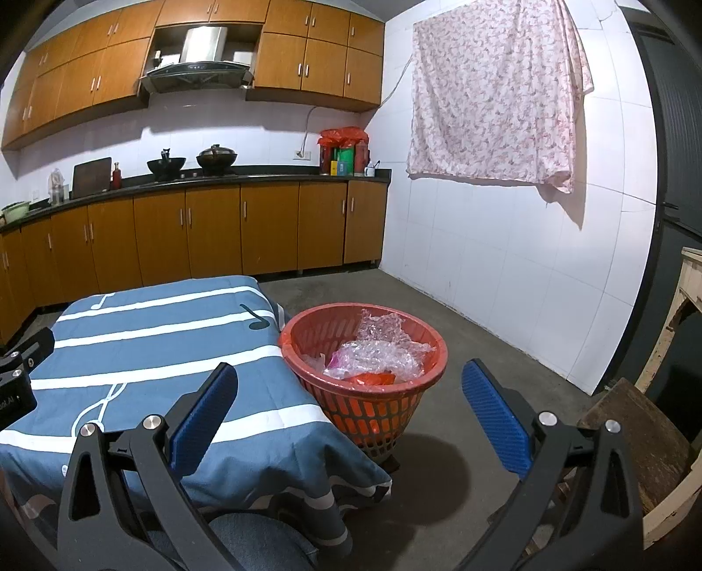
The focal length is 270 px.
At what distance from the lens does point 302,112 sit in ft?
6.780

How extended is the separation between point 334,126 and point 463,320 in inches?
80.75

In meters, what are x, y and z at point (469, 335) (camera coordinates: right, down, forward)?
(0.669, 0.283, 1.421)

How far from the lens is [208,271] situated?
168.8 centimetres

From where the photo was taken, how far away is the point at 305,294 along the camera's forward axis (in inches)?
71.39

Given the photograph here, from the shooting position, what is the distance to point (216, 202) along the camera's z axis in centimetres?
155.5

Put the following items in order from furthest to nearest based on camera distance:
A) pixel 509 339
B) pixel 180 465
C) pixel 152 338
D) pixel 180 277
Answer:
pixel 180 277, pixel 509 339, pixel 152 338, pixel 180 465

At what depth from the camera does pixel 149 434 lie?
55 millimetres

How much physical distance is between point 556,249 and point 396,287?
1.217 m

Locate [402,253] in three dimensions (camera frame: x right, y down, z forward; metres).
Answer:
(0.404, -0.253, 2.093)

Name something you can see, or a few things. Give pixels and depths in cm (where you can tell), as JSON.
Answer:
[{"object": "flowered sheet", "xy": [492, 96], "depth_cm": 108.8}, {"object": "red plastic basket", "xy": [420, 387], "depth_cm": 34.5}, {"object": "cloth", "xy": [145, 326], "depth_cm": 41.0}, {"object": "worn wooden stool", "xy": [632, 442]}]

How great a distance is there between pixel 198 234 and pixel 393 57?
7.048 ft

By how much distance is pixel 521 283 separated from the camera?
4.057 ft

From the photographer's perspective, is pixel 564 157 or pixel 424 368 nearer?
pixel 424 368

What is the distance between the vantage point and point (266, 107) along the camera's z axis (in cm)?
190.3

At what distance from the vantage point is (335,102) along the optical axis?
1.987m

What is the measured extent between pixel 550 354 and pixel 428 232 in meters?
1.139

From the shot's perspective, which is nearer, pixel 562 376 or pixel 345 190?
pixel 562 376
